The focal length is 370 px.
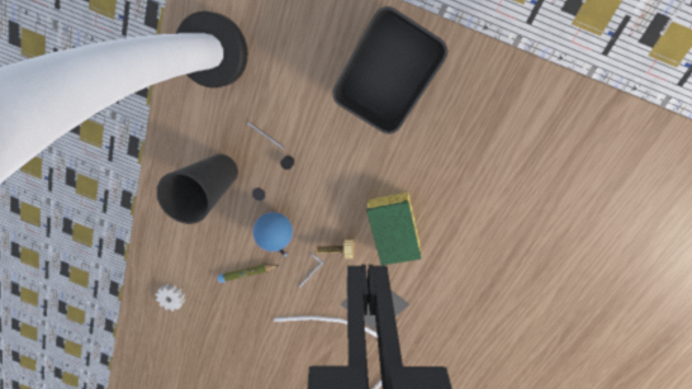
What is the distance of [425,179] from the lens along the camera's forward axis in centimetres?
51.0

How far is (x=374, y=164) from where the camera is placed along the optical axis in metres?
0.511

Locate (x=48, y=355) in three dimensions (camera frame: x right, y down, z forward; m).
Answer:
(-1.511, 0.818, 1.880)

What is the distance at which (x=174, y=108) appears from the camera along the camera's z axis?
51.7 centimetres

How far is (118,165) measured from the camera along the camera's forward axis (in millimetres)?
1412

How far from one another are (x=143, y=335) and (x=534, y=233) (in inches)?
27.26

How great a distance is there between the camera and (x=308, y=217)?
55.5 cm

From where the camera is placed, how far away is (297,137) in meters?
0.511

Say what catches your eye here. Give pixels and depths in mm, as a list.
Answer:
- sponge (393, 228): 503 mm
- ball (273, 231): 511 mm
- cup (189, 194): 495 mm
- coin (259, 194): 549 mm
- bolt (339, 248): 549 mm
- cap (287, 162): 513 mm

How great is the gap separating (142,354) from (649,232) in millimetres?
859

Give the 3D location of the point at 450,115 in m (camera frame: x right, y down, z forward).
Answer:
(0.132, -0.100, 0.475)

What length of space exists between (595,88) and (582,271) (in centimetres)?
25.5

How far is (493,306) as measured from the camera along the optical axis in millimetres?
572

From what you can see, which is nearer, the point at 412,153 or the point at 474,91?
the point at 474,91

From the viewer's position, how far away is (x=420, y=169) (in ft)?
1.660

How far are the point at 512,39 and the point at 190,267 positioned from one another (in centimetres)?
104.8
